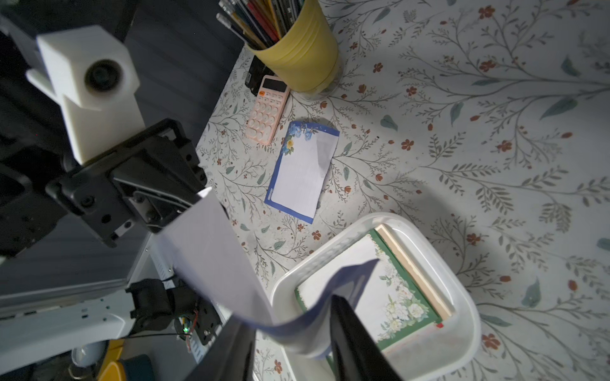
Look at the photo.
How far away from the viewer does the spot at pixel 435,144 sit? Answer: Roughly 30.4 centimetres.
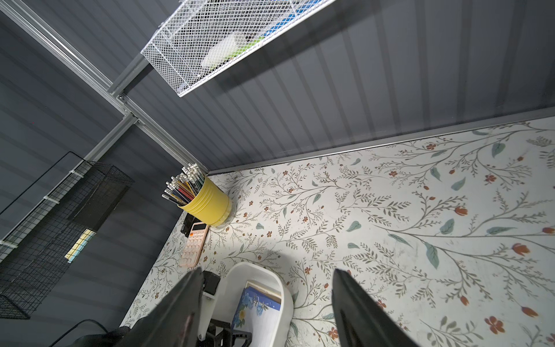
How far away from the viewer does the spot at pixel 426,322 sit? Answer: Roughly 28.1 centimetres.
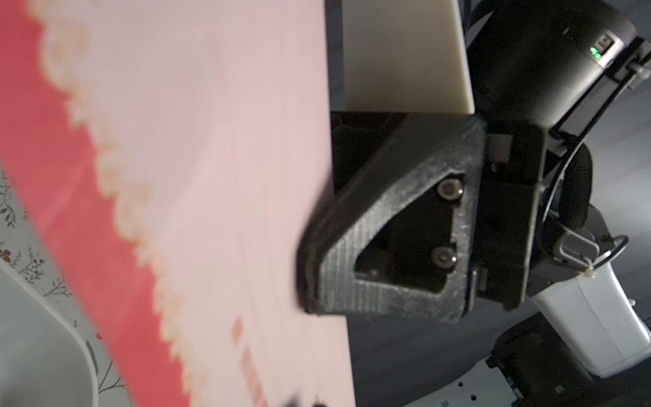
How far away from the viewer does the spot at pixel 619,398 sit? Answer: Roughly 36.6 centimetres.
